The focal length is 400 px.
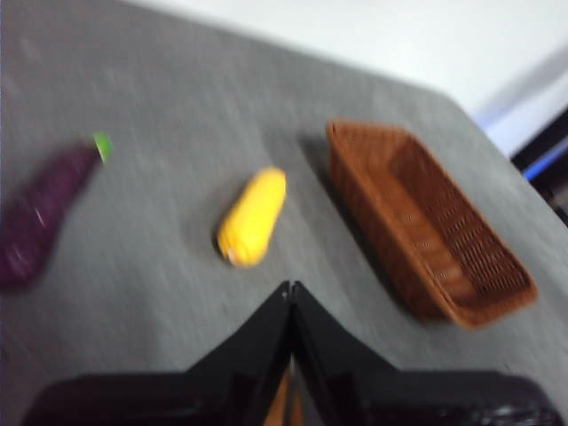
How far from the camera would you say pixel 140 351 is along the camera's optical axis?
0.280 m

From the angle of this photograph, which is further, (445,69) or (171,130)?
(445,69)

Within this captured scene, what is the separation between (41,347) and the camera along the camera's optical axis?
253mm

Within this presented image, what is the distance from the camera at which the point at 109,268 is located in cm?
31.0

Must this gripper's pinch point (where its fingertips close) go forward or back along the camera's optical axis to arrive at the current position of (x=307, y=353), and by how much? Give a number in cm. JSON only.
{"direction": "back", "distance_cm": 4.1}

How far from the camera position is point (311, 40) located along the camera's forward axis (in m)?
0.794

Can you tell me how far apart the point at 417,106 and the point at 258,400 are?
3.136 ft

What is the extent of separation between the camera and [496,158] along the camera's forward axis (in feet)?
3.200

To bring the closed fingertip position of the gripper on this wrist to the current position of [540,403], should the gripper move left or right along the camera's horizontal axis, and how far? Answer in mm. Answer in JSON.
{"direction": "right", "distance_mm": 32}

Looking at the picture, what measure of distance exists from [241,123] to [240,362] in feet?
1.546

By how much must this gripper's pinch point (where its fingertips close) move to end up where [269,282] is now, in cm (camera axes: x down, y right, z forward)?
(3.8, -2.0, 24.4)

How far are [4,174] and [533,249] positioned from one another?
2.572 feet

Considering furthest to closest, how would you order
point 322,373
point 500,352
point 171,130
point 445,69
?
point 445,69, point 500,352, point 171,130, point 322,373

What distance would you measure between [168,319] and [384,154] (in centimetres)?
43.3

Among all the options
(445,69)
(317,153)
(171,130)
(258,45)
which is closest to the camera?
(171,130)

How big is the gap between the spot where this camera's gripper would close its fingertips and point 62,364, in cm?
19.8

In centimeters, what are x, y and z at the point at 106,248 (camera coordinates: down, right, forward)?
(2.7, -14.5, 32.0)

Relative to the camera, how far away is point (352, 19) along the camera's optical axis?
2.605 ft

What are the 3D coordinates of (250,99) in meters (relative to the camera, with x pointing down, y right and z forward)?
(-0.163, -0.057, 0.579)

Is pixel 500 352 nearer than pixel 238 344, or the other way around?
pixel 238 344

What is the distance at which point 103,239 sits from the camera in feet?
1.064

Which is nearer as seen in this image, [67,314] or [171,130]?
[67,314]

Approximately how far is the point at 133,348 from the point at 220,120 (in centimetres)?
31.3

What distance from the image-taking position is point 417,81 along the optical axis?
1020mm

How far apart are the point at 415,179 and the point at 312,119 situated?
184mm

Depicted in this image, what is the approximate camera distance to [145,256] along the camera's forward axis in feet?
1.088

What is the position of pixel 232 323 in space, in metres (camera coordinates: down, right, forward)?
(0.090, -0.047, 0.330)
